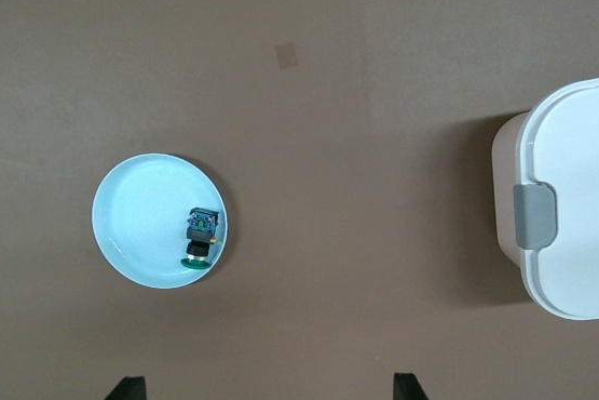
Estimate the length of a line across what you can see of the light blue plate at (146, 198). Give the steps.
Physical size ≈ 18.2 cm
Edges: (114, 266), (204, 175)
Size in the image = √((204 − 114)² + (266 − 175)²) = 128 px
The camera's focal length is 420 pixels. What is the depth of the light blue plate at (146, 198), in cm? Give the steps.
Distance = focal length × physical size ÷ size in the image = 420 × 18.2 ÷ 128 = 59.7 cm
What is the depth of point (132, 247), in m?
0.585
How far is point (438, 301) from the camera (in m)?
0.582
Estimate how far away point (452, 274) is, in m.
0.573
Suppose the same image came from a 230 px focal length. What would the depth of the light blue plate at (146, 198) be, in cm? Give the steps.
Distance = focal length × physical size ÷ size in the image = 230 × 18.2 ÷ 128 = 32.7 cm
